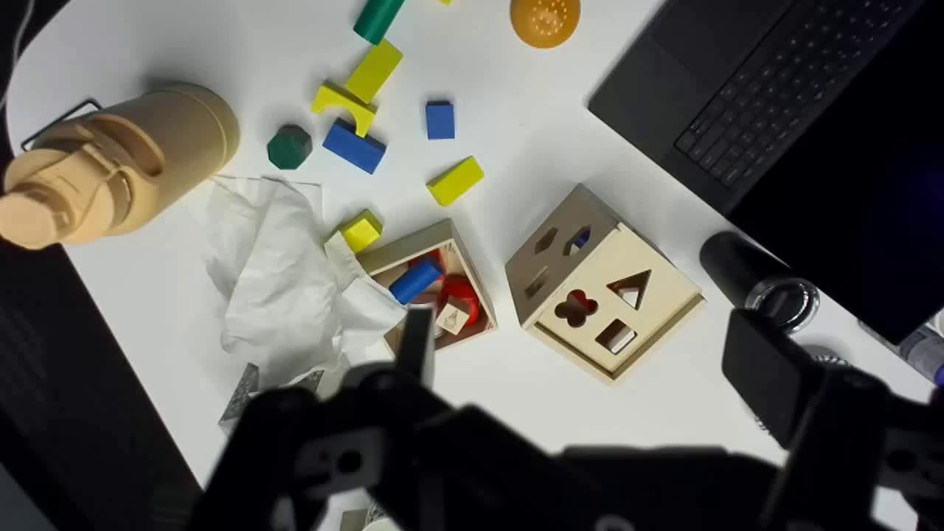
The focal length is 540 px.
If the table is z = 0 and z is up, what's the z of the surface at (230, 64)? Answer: Its height is 0.000 meters.
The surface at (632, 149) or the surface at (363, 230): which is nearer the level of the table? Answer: The surface at (632, 149) is lower.
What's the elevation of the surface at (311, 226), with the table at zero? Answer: It's 0.024 meters up.
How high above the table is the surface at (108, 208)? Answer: Its height is 0.212 meters.
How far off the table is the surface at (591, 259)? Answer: Its height is 0.141 meters.
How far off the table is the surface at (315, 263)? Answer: Its height is 0.050 meters.
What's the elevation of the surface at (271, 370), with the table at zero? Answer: It's 0.096 meters up.
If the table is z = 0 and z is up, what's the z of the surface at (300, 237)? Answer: Its height is 0.039 meters.
